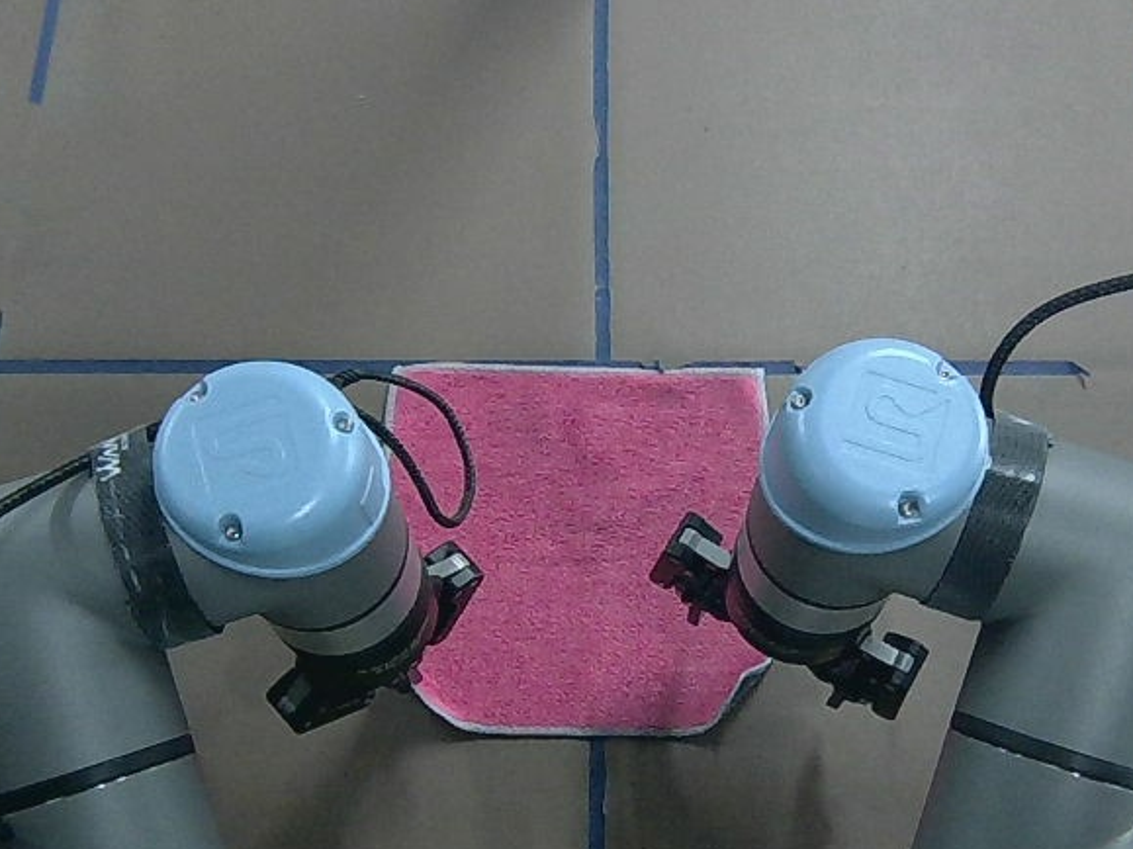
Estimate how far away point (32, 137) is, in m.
0.95
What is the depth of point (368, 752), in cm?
80.6
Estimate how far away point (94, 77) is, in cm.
97.4
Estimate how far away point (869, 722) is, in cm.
81.5
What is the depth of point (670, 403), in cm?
88.6
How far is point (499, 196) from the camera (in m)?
0.94
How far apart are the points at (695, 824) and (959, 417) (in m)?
0.38
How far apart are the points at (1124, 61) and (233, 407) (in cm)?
76.5
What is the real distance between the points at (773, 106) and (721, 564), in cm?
42.6
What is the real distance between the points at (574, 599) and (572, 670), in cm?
4.4
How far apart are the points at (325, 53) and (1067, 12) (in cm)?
54.0
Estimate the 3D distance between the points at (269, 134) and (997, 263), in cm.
51.4
